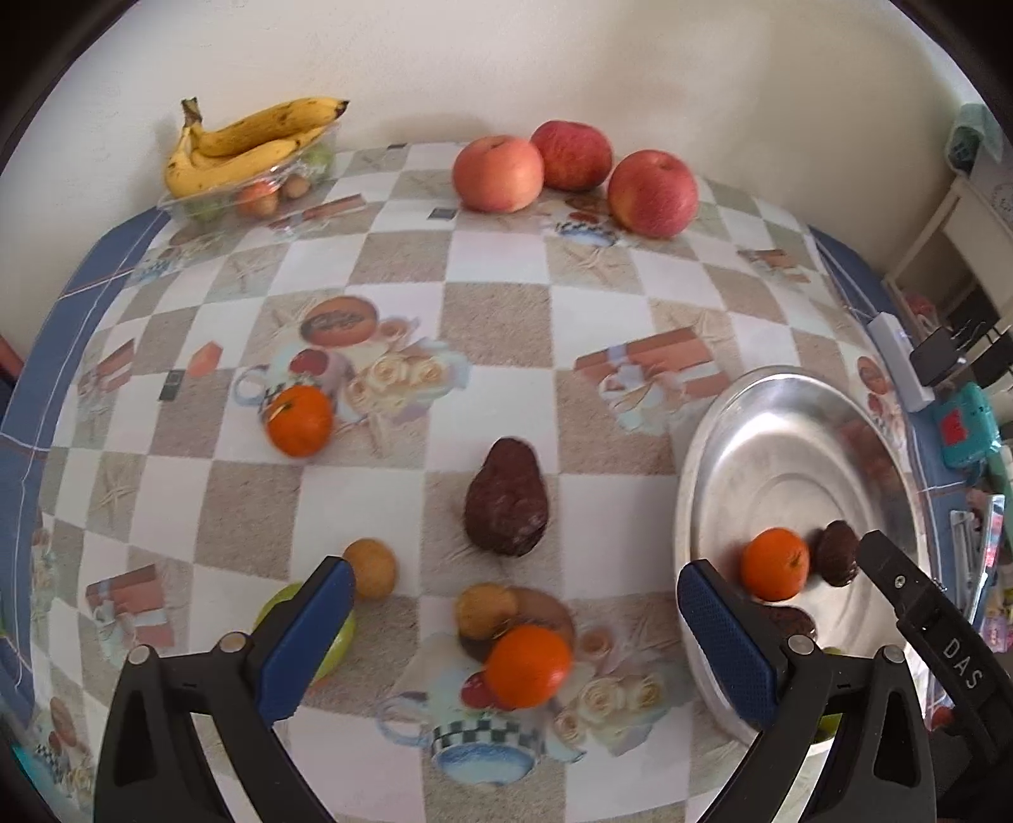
### From the camera's view, a person staring at the dark wrinkled avocado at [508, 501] hears 'look at the dark fruit at [839, 541]'. Which way do they turn, right or left?
A: right B: left
A: right

### After mirroring the image top-to-bottom, is the steel bowl at [782, 449] on the right or left side?
A: right B: left
A: right

### Looking from the camera, where would a wedge on the dark wrinkled avocado stop it from drifting sideways into the dark fruit at [839, 541], right or left?
A: left B: right
B: right

### If only the left half of the picture were blacked out, would the steel bowl at [782, 449] be mostly blacked out too?
A: no B: yes
A: no

